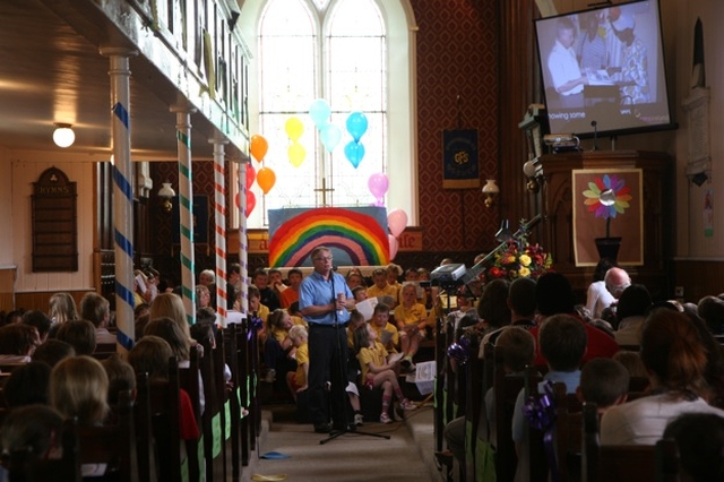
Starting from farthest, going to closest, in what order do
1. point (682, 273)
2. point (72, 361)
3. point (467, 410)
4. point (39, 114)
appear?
point (682, 273) → point (39, 114) → point (467, 410) → point (72, 361)

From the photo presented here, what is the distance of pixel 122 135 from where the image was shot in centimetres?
717

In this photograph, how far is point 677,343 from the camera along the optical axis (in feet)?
11.8

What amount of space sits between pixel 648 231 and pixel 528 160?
169 inches

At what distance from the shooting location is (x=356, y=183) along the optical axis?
21.3m

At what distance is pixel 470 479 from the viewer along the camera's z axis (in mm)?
6055

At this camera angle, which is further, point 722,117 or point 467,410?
point 722,117

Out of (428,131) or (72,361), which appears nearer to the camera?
(72,361)

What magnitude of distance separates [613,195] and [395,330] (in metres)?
3.46

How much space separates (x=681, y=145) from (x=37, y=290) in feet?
27.7

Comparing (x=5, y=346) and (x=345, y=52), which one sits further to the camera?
(x=345, y=52)

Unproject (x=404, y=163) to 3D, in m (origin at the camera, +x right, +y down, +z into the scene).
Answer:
(0.78, -1.42, 21.12)

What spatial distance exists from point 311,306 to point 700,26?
6.13 m

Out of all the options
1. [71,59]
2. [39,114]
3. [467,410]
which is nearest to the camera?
[467,410]

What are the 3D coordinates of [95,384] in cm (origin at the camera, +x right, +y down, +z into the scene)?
(-91, 49, 393)

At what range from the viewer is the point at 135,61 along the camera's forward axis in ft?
25.0

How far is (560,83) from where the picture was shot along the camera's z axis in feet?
50.0

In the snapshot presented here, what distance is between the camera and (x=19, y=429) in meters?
3.13

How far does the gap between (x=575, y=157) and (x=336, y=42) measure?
8.78 m

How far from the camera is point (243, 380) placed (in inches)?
346

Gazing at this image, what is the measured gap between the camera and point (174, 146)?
48.5ft

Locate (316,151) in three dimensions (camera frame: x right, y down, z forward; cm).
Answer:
(-85, -166, 2133)

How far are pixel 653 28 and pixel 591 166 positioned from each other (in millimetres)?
2061
